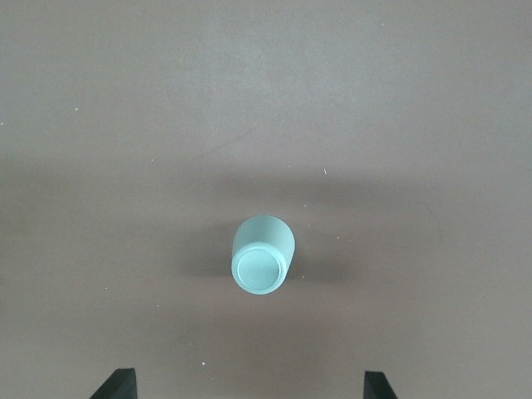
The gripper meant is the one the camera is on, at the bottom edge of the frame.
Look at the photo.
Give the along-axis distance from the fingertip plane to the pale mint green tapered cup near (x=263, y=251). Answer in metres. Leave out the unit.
0.220

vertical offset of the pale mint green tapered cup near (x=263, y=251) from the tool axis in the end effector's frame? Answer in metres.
up 0.024

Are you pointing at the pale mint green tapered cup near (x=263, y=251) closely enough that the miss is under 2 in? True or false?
true

